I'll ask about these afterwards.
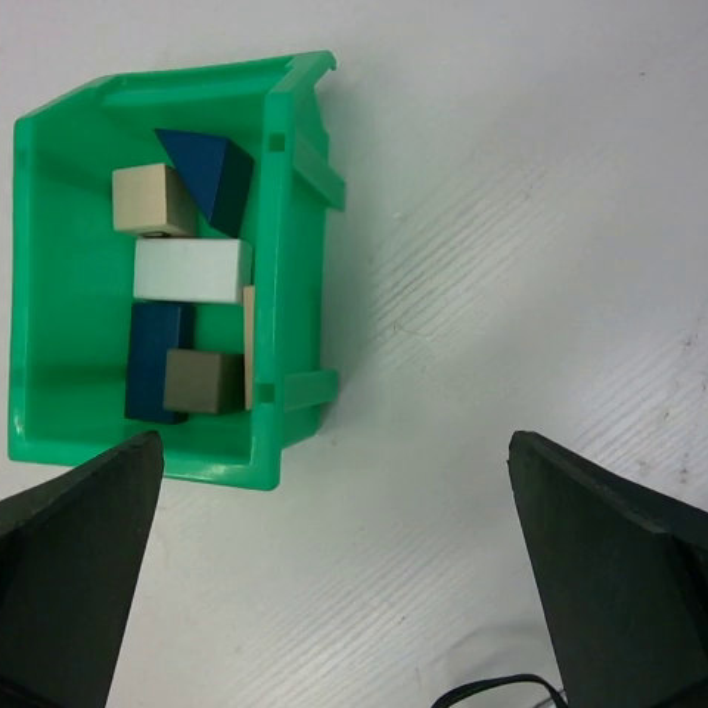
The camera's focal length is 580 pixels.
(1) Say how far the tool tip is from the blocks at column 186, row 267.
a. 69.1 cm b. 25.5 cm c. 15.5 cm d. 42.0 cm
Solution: c
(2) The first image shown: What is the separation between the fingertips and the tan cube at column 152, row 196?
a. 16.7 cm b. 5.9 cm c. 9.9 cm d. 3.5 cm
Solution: a
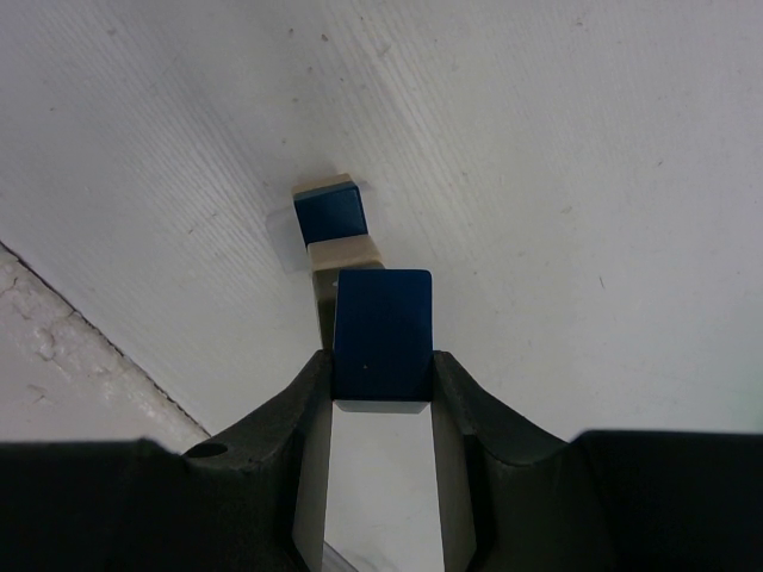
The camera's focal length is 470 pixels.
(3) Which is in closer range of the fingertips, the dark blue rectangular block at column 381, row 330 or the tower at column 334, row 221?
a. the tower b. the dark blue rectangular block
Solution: b
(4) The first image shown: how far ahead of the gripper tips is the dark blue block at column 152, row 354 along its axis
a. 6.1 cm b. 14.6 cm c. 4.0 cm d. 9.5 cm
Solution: d
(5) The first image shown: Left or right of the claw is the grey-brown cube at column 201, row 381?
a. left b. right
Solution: a
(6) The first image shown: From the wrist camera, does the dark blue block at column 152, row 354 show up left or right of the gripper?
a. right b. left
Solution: b
